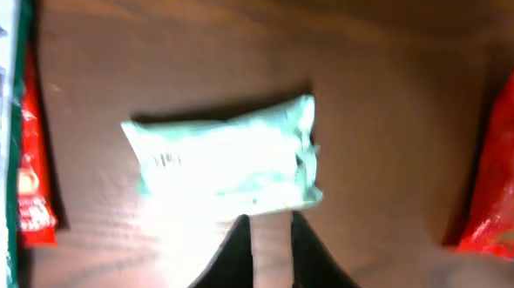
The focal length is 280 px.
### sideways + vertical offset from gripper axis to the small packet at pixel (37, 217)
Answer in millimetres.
163 millimetres left / 67 millimetres down

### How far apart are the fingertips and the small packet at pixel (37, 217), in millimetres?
195 millimetres

